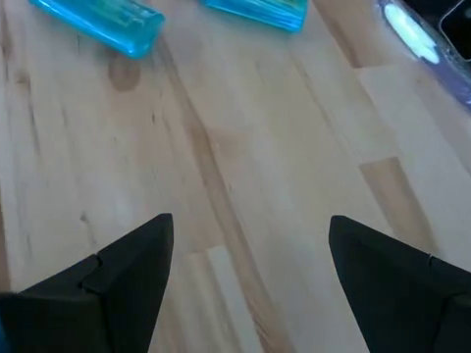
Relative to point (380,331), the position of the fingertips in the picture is higher.
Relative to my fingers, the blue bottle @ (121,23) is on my left.
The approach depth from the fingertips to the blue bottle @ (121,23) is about 9.0 centimeters.
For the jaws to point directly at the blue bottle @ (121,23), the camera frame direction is up.
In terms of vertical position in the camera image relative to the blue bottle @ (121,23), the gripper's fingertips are further down.
